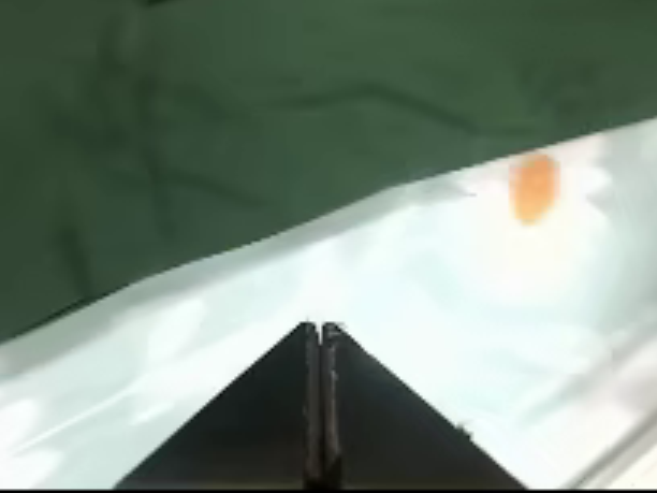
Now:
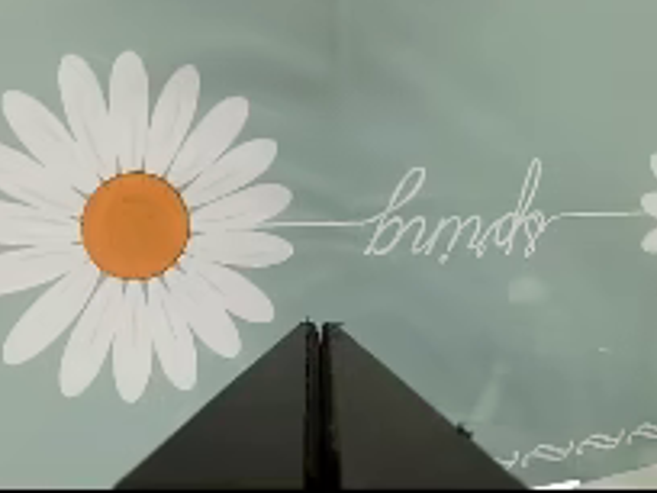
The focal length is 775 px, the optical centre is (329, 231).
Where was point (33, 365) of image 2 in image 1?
out of view
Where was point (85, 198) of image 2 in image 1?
out of view
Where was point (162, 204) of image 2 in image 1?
out of view
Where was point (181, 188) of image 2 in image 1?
out of view
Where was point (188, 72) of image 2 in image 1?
out of view
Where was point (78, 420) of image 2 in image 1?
out of view
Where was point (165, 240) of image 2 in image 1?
out of view
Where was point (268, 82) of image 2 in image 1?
out of view
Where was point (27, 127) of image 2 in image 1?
out of view
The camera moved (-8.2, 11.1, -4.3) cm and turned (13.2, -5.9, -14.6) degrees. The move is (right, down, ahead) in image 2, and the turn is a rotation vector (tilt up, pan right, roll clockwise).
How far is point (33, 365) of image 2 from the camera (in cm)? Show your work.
Same point in image 1: out of view, so can't triangulate
Estimated depth ~ 26.0 cm
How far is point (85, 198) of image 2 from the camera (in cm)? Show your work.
Same point in image 1: out of view, so can't triangulate
Estimated depth ~ 26.5 cm
